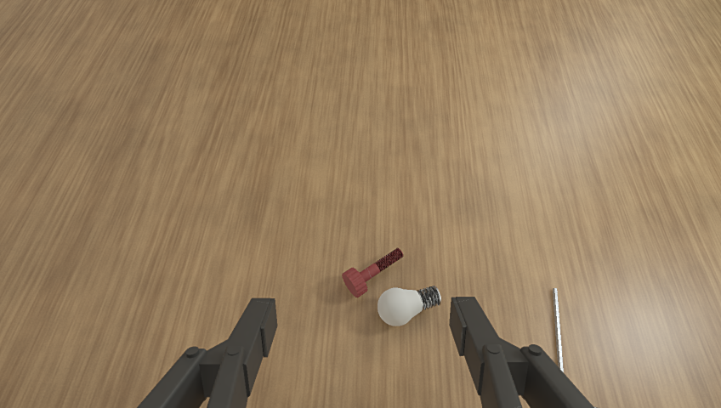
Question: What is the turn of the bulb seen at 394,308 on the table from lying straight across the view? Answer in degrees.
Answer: 17

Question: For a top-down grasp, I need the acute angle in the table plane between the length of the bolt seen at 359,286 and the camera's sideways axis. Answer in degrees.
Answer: 36

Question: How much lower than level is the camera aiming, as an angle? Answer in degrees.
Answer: 58

